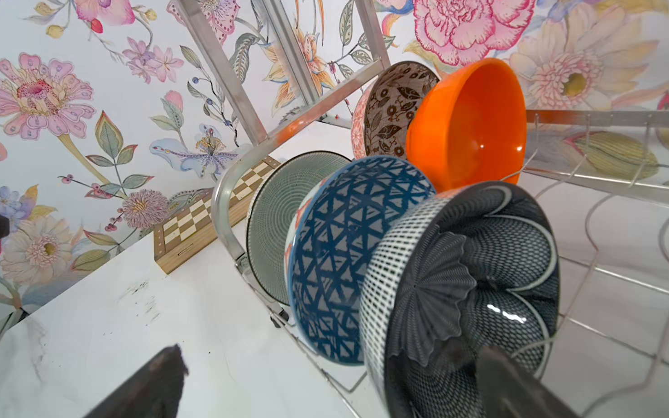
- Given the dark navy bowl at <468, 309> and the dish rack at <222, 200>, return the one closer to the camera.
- the dark navy bowl
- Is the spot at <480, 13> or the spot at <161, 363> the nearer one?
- the spot at <161, 363>
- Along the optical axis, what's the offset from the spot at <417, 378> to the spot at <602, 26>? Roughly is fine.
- 4in
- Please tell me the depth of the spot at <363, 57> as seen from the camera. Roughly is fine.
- 21in
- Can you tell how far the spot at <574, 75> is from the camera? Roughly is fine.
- 11in
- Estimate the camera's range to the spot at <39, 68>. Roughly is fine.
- 20in
